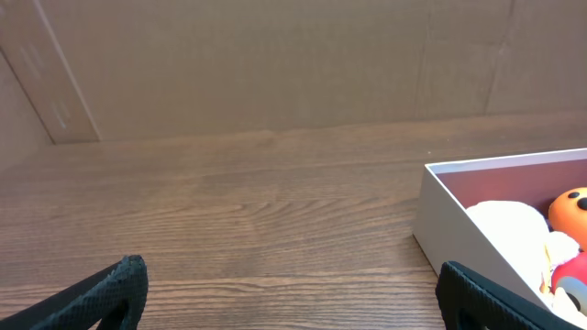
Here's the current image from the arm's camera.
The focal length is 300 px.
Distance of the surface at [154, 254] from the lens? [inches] 13.4
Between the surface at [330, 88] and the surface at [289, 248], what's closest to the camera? surface at [289, 248]
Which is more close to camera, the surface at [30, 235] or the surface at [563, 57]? surface at [30, 235]
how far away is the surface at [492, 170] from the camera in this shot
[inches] 11.8
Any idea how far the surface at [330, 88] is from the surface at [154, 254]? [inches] 16.3
